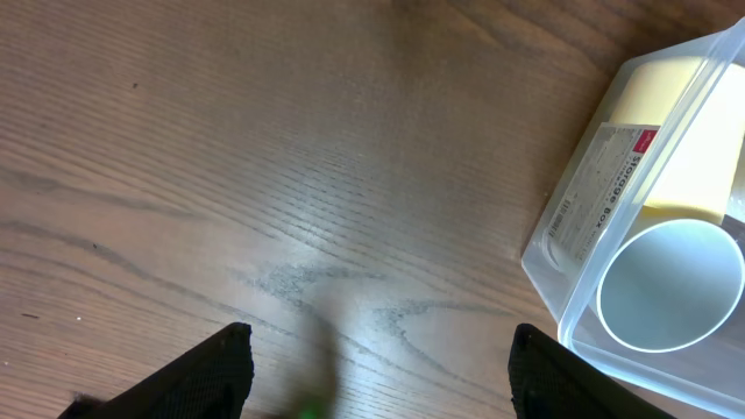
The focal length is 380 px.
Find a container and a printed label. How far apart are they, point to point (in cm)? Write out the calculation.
Container: pixel (692, 383), depth ~ 21.2 cm
Printed label: pixel (622, 141), depth ~ 20.9 cm
Gap across the image ~ 14.3 cm
Depth gap = 21.2 - 20.9 = 0.3 cm
Straight-line distance = sqrt(gap across the image**2 + depth gap**2) = sqrt(14.3**2 + 0.3**2) = 14.3 cm
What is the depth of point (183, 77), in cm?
25.4
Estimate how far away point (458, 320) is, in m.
0.303
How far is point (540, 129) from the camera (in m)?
0.261
